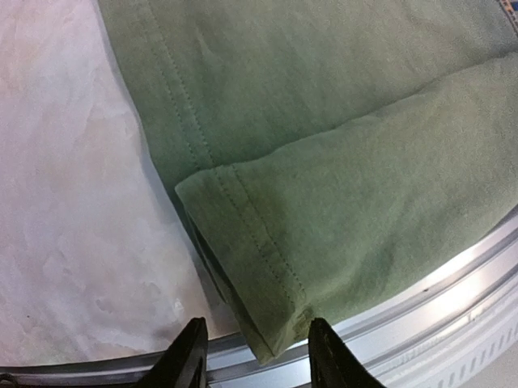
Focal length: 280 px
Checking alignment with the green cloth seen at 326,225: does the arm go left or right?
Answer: For the green cloth seen at 326,225, it's right.
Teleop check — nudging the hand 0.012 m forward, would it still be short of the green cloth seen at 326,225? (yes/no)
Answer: yes
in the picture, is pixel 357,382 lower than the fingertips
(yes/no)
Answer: Yes.
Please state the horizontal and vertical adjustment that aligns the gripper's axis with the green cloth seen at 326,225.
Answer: Move 0.026 m to the right and 0.031 m up.
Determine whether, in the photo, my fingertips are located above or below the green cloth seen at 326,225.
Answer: The fingertips appear below the green cloth seen at 326,225 in the photo.
